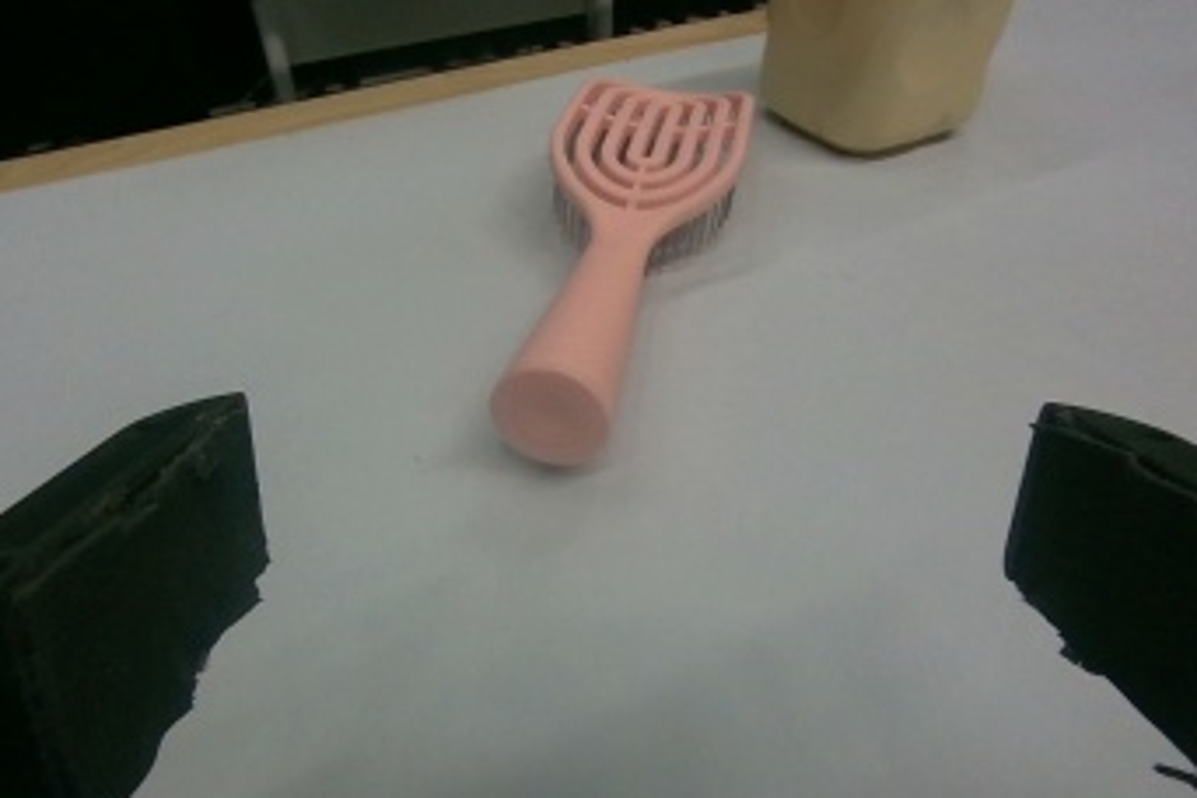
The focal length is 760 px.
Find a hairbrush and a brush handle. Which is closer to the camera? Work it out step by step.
Hairbrush: at (649, 145), depth ≈ 29.2 cm
Brush handle: at (554, 390), depth ≈ 18.5 cm
Depths: 18.5 < 29.2
Closer to the camera: brush handle
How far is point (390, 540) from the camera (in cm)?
19.2
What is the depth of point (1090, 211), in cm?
30.6
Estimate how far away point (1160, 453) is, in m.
0.067
